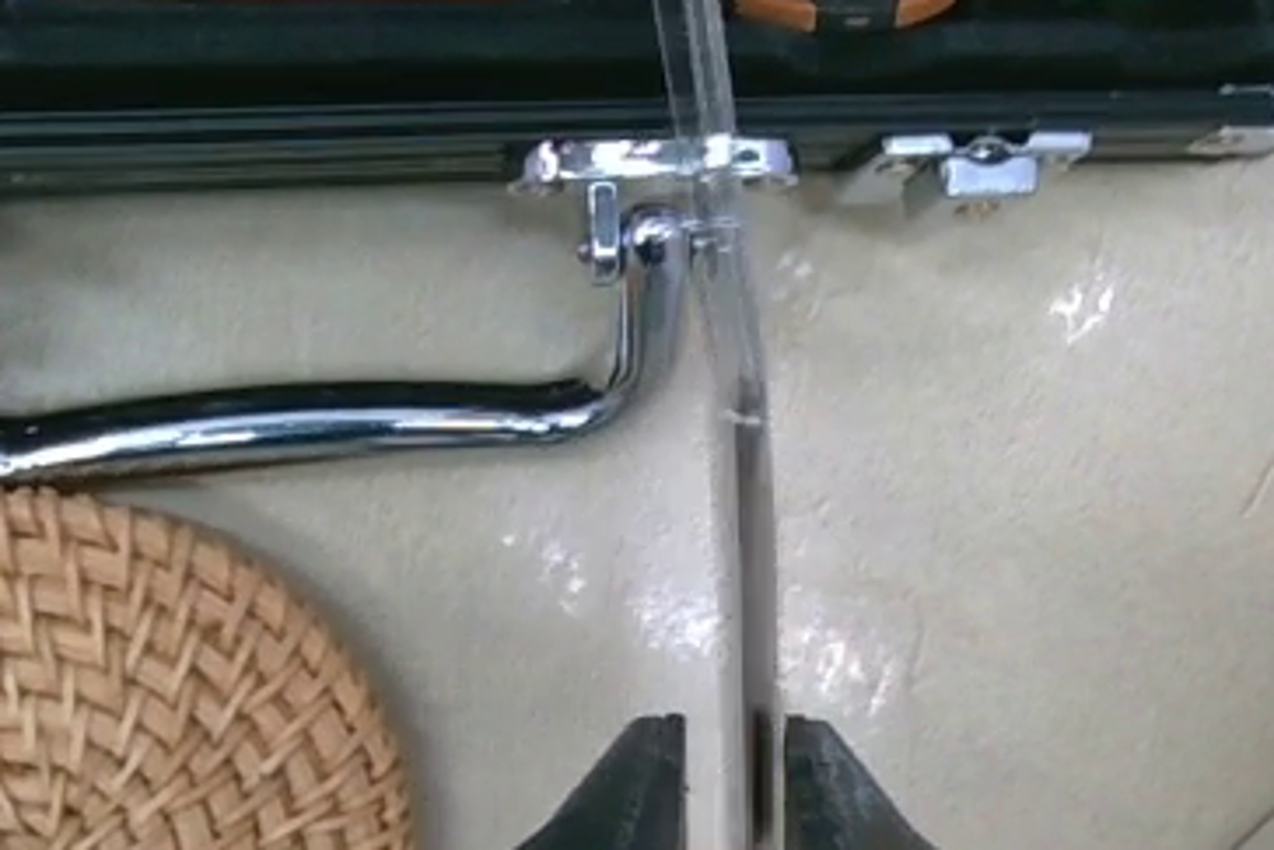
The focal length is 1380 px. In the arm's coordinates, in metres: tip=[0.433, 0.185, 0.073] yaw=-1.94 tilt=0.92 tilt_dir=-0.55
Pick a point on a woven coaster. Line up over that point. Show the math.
Woven coaster: pixel (22, 729)
Spot straight below the gripper: (648, 713)
Error right in the image ≈ -0.081 m
Error up in the image ≈ 0.000 m
Image right, in the arm's axes = (cos(yaw), sin(yaw)) = (cos(-1.94), sin(-1.94)) = (-0.361, -0.933)
Image up, in the arm's axes = (-sin(yaw), cos(yaw)) = (0.933, -0.361)
Move = error right × image right + error up × image up = -0.081 × (-0.361, -0.933) + 0.000 × (0.933, -0.361) = (0.029, 0.076) m
New position = tip + move = (0.433, 0.185) + (0.029, 0.076) = (0.462, 0.261) m
Length of the move = √(0.029² + 0.076²) = 0.081 m
Lined up before the move (within 0.02 m)? 0.081 ≥ 0.02, so no
